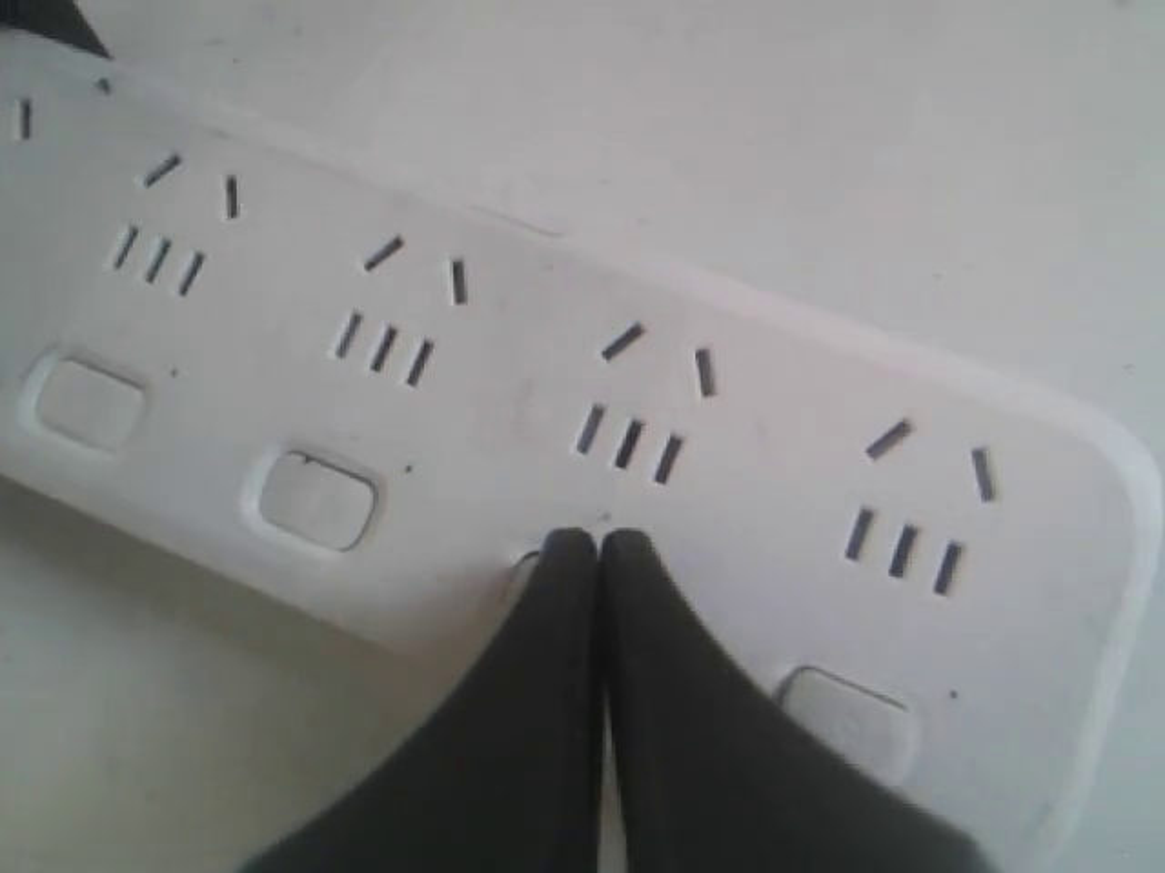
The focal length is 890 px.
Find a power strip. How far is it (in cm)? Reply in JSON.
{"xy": [337, 390], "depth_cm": 12.1}
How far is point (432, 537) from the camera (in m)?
0.115
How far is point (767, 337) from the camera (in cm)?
12.1
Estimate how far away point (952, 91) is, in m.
0.183
